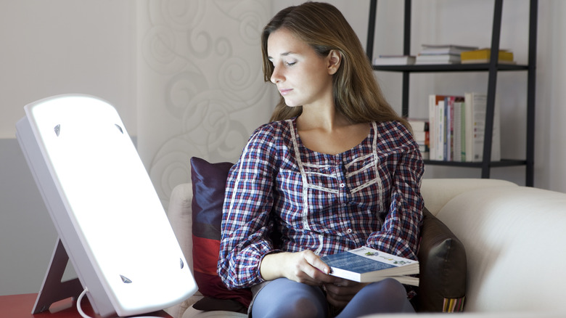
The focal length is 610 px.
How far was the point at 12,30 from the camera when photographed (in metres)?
2.29

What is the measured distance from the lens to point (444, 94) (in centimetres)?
314

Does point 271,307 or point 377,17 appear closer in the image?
point 271,307

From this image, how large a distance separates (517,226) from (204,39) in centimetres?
171

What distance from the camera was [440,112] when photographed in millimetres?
2789

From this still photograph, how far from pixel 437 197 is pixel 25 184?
152 centimetres

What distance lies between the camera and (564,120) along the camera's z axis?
2.63m

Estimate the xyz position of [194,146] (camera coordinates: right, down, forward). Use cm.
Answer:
(-39, -6, 271)

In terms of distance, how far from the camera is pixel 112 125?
1.28 m

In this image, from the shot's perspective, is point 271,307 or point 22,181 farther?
point 22,181

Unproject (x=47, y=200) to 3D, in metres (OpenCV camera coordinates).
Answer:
(-0.43, 0.08, 1.12)

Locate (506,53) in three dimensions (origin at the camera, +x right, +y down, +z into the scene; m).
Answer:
(0.99, -0.47, 2.69)

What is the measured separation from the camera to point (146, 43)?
254 centimetres

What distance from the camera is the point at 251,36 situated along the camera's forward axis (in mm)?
2803

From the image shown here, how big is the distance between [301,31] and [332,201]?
46 cm

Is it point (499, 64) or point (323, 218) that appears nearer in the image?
point (323, 218)

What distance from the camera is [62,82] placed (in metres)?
2.41

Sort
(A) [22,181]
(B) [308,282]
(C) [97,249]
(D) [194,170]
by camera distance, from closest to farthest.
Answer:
(C) [97,249]
(B) [308,282]
(D) [194,170]
(A) [22,181]

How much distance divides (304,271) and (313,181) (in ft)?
0.98

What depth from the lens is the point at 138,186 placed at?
1285 millimetres

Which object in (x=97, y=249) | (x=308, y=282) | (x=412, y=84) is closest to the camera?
(x=97, y=249)

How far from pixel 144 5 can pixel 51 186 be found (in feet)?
5.23

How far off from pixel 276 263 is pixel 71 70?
1.45 meters
